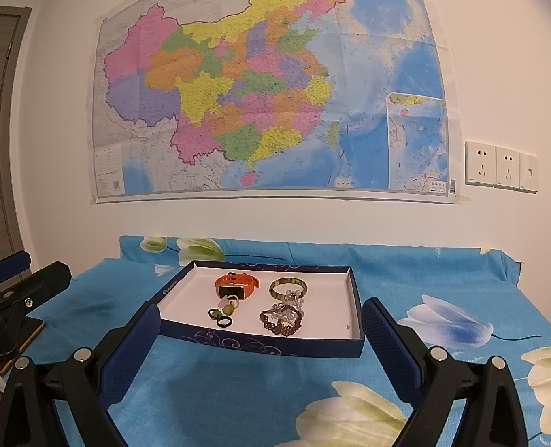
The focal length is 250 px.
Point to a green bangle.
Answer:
(288, 287)

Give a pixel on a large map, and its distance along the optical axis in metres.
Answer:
[270,87], 0.430 metres

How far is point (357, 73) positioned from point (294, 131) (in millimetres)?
173

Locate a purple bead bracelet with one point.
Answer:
(281,321)

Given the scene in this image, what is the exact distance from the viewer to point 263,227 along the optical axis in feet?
1.68

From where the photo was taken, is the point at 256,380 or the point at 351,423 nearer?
the point at 351,423

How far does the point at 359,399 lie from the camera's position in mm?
189

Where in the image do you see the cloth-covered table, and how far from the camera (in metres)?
[241, 398], 0.200 metres

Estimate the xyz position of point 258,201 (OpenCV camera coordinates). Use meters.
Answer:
(-0.034, -0.045, 0.500)

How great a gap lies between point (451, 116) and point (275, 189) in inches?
15.72

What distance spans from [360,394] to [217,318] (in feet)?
0.71

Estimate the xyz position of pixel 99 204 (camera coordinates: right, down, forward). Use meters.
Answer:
(-0.525, -0.064, 0.607)

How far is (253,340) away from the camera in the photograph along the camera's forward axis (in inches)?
10.22

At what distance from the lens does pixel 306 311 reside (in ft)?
1.12

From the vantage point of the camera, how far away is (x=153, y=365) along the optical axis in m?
0.23

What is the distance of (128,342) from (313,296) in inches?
13.33

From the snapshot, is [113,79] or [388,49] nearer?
[388,49]

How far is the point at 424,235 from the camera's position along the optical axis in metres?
0.44

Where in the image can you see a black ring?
(224, 321)

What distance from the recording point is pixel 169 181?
534 millimetres

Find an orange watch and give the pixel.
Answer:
(236, 285)

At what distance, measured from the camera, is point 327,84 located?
16.02 inches
